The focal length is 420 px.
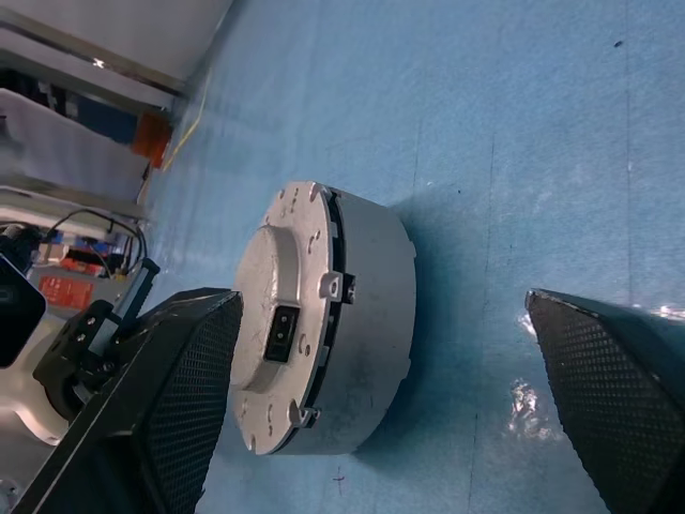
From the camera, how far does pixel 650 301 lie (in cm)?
9.0

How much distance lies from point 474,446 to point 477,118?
4.06 inches

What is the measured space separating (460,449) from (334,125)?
0.187 m

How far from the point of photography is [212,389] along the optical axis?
0.080 m

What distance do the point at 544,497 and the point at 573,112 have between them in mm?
96

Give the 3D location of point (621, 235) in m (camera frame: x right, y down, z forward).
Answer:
(0.064, -0.005, 0.096)

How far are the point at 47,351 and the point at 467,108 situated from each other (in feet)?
0.736

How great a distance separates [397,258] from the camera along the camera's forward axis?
13.3cm

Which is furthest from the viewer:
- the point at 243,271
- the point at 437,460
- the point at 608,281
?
the point at 243,271

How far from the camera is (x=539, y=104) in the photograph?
121mm

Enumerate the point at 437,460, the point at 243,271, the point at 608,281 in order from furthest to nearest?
the point at 243,271 → the point at 437,460 → the point at 608,281

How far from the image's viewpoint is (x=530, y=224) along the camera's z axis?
11.5 cm

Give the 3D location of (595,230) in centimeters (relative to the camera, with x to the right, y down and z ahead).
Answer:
(6.2, -0.6, 10.1)

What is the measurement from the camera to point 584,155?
10.6cm

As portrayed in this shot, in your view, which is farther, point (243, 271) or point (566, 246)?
point (243, 271)

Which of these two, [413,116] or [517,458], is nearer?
[517,458]

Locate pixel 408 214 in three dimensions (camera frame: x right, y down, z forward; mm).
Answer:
(28, -17, 166)

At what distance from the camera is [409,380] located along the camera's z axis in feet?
0.463

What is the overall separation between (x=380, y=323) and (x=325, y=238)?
3.0 cm

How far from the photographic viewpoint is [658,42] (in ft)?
0.317

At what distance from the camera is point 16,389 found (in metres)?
0.219

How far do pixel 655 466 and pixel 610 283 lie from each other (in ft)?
0.146
